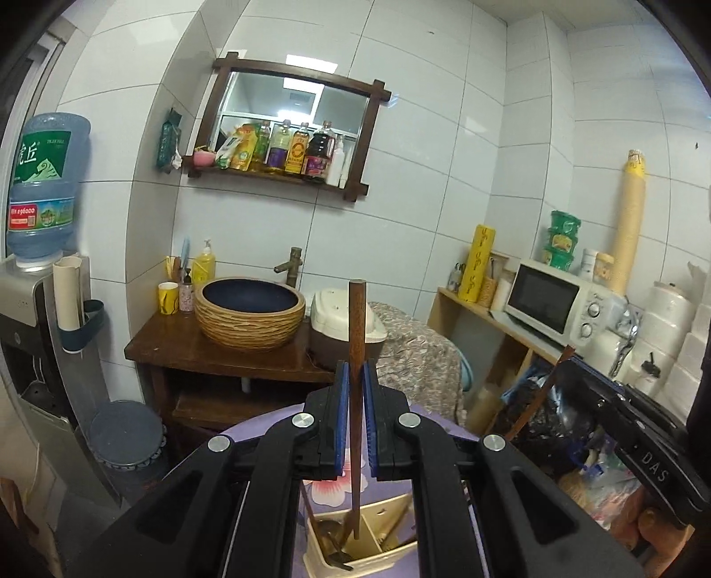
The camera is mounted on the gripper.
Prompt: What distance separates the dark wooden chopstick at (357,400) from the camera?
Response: Approximately 11.6 centimeters

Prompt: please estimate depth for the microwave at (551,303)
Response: Approximately 82.7 centimeters

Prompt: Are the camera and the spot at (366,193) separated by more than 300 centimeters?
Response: No

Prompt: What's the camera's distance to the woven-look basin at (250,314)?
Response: Approximately 72.4 centimeters

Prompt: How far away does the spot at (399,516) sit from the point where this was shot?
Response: Approximately 28.1 centimeters

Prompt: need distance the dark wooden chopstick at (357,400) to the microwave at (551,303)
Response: Approximately 101.7 centimeters

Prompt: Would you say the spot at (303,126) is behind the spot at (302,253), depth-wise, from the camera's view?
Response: No

